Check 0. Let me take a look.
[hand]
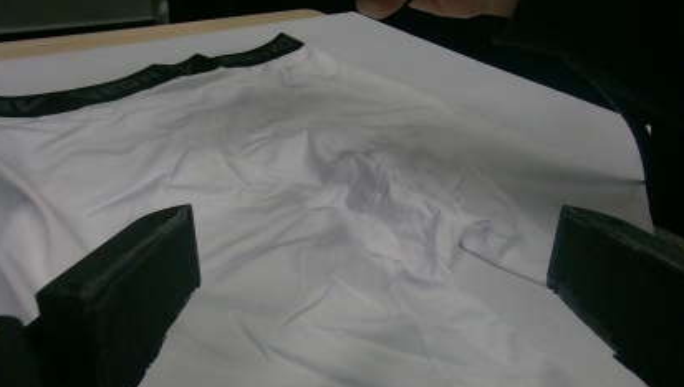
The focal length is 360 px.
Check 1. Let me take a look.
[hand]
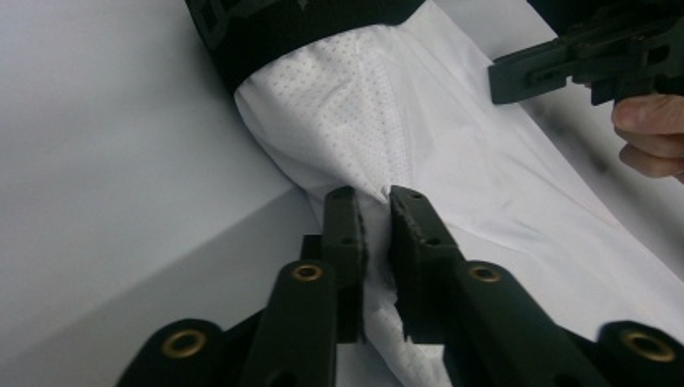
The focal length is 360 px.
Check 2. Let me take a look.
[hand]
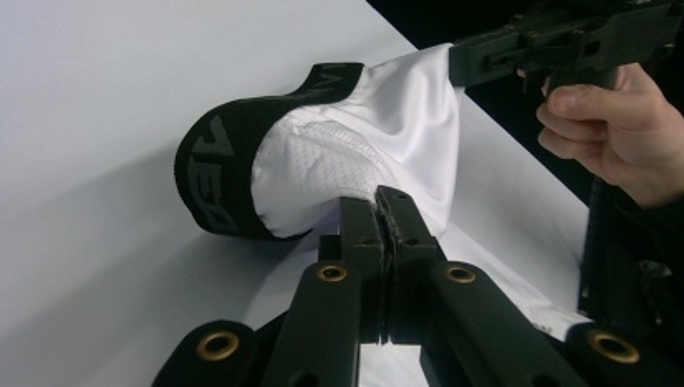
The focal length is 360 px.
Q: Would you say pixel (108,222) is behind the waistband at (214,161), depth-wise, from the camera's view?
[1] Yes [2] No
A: [1]
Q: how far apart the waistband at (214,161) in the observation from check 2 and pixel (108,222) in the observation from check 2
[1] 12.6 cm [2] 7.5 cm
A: [2]
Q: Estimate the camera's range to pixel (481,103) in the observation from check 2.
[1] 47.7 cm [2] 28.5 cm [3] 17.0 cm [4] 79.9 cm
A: [1]
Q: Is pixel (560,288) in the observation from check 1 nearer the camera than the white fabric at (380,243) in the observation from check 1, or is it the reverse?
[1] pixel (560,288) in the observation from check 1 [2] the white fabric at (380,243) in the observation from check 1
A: [2]
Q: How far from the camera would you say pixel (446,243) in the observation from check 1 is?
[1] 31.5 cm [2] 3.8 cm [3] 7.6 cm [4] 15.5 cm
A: [3]
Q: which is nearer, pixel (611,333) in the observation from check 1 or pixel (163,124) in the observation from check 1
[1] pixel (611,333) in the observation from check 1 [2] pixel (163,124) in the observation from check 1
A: [1]
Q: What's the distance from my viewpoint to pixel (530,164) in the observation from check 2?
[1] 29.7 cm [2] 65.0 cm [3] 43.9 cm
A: [3]
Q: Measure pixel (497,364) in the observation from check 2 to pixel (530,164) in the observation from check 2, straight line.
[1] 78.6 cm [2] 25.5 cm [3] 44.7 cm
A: [3]
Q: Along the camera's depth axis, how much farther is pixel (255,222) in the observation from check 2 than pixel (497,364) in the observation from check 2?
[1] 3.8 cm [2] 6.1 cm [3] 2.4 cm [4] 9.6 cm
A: [4]
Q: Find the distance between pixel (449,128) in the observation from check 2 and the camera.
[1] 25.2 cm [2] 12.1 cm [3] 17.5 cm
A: [3]
